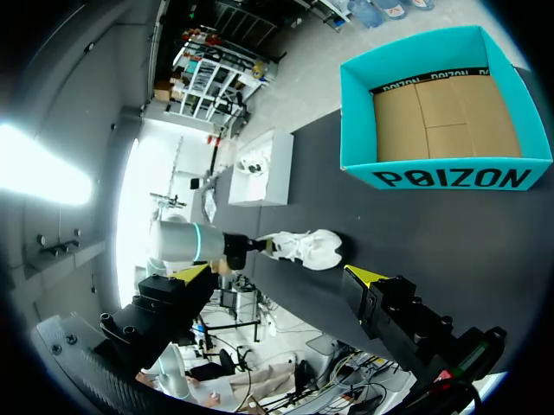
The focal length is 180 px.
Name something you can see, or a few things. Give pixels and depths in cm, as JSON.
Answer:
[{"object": "shoe", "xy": [306, 247], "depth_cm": 44.8}]

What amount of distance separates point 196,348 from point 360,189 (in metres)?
2.70

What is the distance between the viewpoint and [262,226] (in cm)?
81.6

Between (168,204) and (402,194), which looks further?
(168,204)

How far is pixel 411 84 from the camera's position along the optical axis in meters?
0.30

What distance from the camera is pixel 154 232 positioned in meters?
0.35

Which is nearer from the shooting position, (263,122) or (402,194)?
(402,194)

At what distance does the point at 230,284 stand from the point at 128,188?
3729mm

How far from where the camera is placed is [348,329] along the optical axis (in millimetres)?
378

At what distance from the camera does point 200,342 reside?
1553 millimetres

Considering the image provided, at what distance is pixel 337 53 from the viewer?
159.7 cm

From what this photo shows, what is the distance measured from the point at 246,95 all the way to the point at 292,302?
4.18 metres

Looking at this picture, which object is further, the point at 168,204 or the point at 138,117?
the point at 138,117

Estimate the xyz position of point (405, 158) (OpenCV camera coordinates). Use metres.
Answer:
(0.287, -0.103, 0.333)

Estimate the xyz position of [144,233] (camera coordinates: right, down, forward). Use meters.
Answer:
(-3.447, 0.745, 3.742)

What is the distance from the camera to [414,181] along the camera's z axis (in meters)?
0.27

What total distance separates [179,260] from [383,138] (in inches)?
23.06

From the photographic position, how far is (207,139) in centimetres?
473.3
